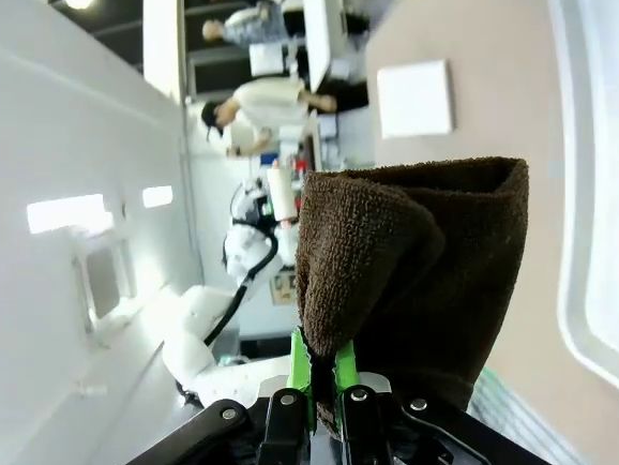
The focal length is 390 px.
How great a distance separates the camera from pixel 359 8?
370.2cm

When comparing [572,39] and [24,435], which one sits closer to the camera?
[572,39]

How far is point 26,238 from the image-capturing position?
1889mm

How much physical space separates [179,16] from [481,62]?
5690mm

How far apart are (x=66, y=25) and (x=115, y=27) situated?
2.849 meters

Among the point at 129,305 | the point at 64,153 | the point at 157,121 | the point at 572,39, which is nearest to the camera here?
the point at 572,39

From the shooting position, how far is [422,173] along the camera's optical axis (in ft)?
0.417

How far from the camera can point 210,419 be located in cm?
8.9

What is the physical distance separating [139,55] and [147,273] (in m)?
3.180

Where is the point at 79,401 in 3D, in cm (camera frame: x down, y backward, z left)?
(112.5, -213.1, 153.8)

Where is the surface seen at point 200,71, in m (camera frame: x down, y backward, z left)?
(-2.335, -5.194, 1.570)

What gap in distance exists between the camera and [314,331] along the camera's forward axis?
0.390ft

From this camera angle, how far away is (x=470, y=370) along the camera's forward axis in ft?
0.441

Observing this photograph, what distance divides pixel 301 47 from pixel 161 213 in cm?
268.4

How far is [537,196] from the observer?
14.62 inches

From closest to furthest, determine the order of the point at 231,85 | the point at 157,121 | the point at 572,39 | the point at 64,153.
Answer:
the point at 572,39
the point at 64,153
the point at 157,121
the point at 231,85

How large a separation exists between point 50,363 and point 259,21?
3513 mm

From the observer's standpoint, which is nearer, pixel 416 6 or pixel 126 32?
pixel 416 6

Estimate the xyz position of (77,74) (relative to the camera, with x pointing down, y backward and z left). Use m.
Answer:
(-1.268, -2.567, 1.851)

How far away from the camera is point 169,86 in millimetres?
4959

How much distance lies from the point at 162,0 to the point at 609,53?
6033mm

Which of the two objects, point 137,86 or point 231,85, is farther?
point 231,85

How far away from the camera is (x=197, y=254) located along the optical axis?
547.8cm
